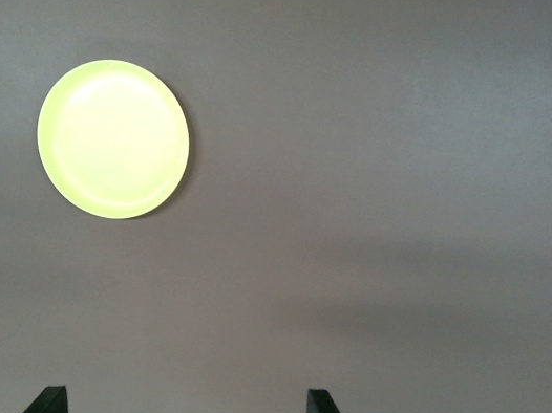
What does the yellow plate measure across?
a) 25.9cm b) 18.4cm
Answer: b)
